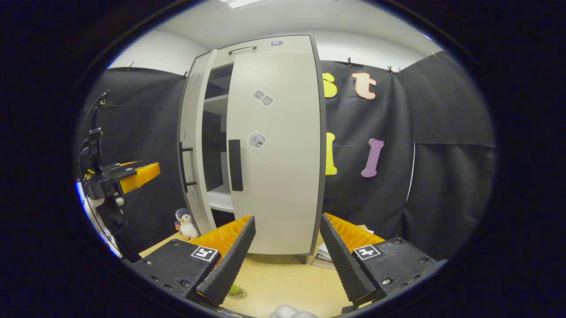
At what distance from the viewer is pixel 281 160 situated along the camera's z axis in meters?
0.351

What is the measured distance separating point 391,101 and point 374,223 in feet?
3.481

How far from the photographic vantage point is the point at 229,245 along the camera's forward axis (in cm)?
8.3

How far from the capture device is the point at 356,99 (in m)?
0.787

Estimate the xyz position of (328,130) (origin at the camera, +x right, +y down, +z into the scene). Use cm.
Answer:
(29.4, -24.3, 87.8)

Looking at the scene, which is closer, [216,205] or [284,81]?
[284,81]

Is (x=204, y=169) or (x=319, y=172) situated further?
(x=204, y=169)

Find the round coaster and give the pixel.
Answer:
[241, 294]

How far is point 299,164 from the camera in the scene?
1.163ft

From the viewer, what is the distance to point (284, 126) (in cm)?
33.9

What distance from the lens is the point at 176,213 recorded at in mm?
521

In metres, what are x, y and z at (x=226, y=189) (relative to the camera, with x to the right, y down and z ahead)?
(-0.281, 0.152, 0.644)

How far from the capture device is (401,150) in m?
0.734

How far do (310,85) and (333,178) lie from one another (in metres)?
0.730

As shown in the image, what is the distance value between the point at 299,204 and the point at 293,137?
8.00 inches

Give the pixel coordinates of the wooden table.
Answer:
(283, 278)

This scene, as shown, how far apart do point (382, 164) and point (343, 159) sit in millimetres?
297

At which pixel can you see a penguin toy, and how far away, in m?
[185, 223], 0.519 m

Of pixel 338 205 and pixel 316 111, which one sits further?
pixel 338 205

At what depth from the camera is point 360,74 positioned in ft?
2.414
